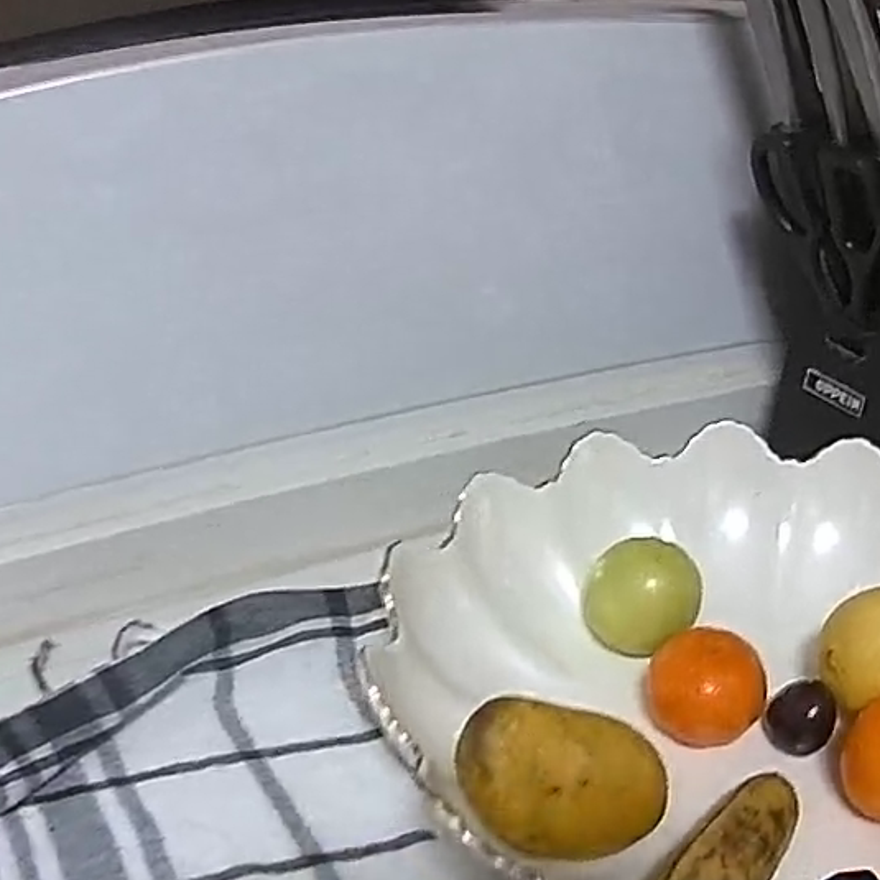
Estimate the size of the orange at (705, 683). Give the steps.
Real size: about 4.3 cm
Edges: (705, 627), (705, 745)
Size in the image = 745 - 627 = 118 px
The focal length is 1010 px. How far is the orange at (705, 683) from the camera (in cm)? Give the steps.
Depth = focal length * real size / size in the image = 1010 * 4.3 / 118 = 36.8 cm
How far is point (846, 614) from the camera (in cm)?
35.2
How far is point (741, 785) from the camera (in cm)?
35.0
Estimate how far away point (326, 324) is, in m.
0.459
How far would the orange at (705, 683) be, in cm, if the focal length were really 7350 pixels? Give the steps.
Depth = focal length * real size / size in the image = 7350 * 4.3 / 118 = 267.8 cm
